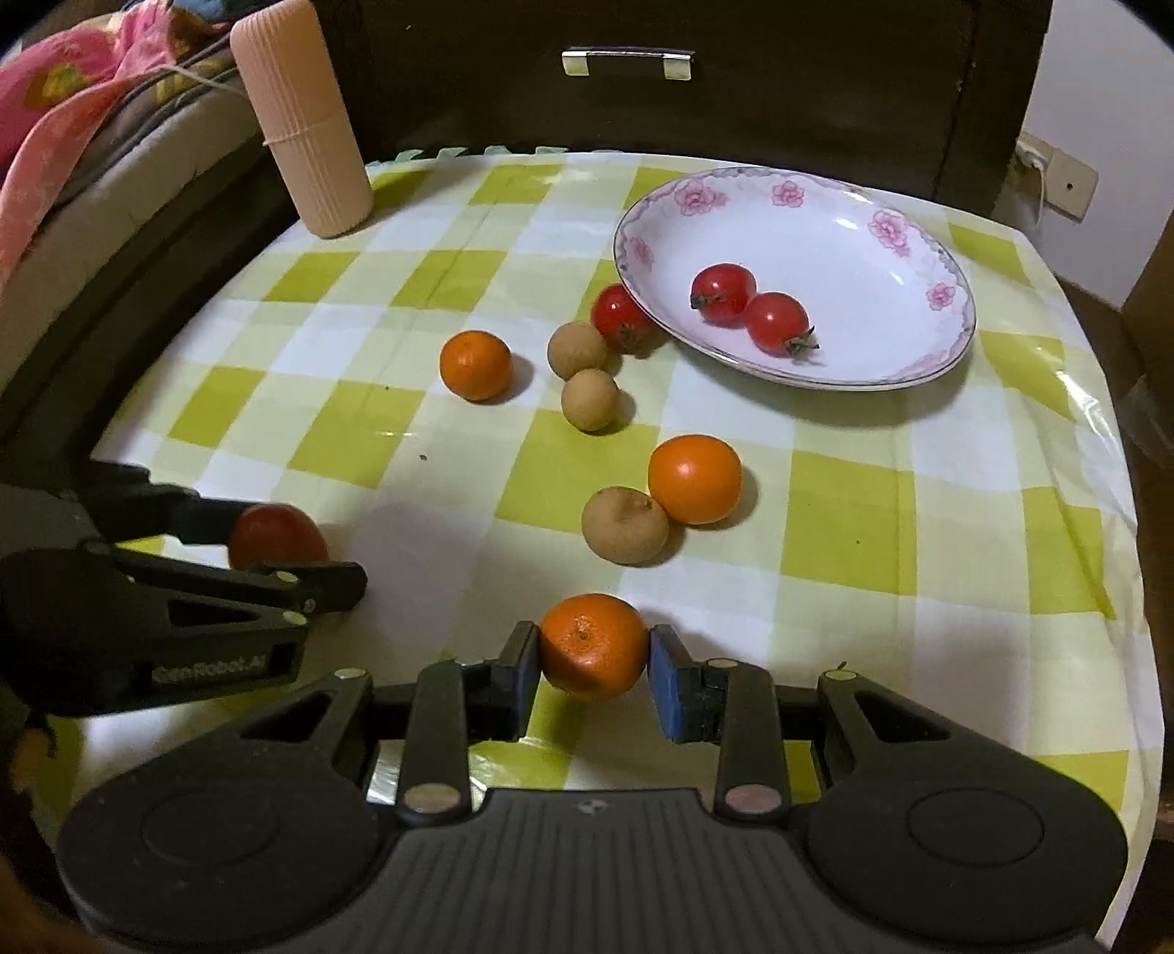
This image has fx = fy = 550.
Hey, how wide's the yellowish fruit seen at (x=625, y=525), in centimeters?

3.1 centimetres.

What is the direct line distance between the tan ribbed roll seen at (x=328, y=160) and the yellowish fruit seen at (x=625, y=525), in centimeters?

32.3 centimetres.

